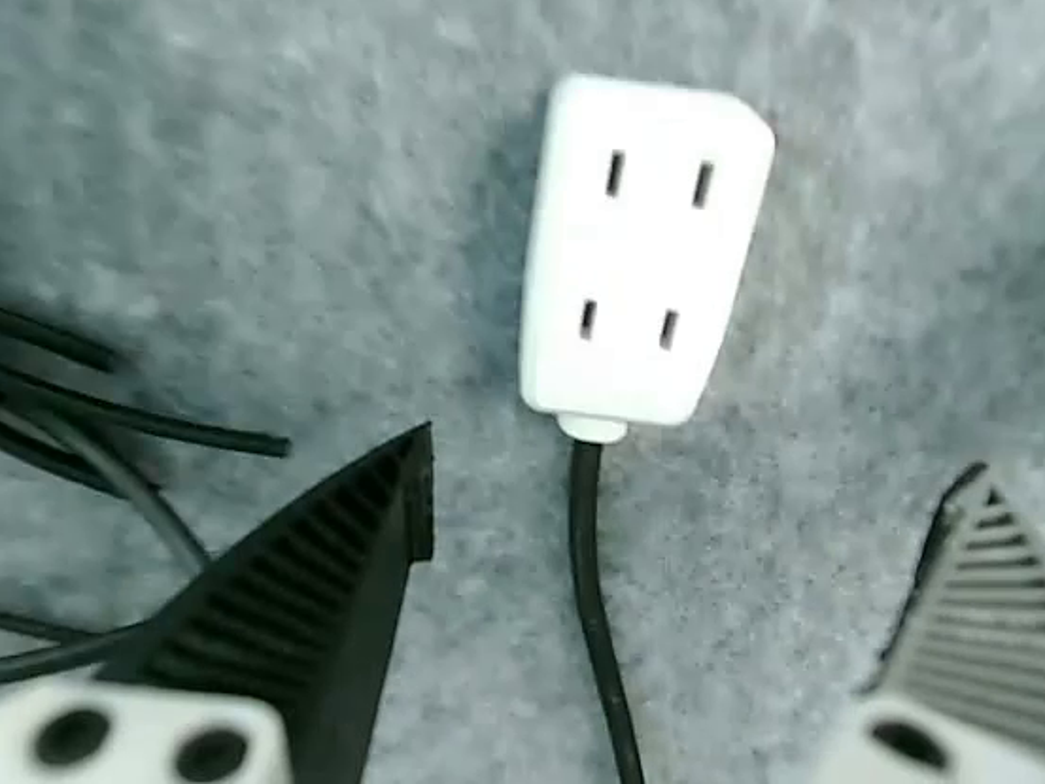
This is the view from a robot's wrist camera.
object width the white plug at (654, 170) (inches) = 1.2
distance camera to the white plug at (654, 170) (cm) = 11.5
